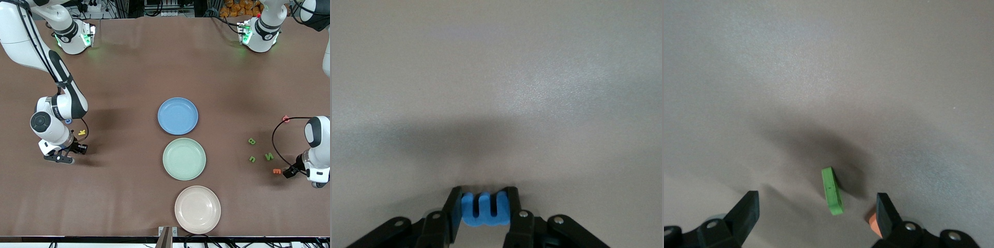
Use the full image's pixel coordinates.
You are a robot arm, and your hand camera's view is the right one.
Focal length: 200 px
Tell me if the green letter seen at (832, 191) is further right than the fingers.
Yes.
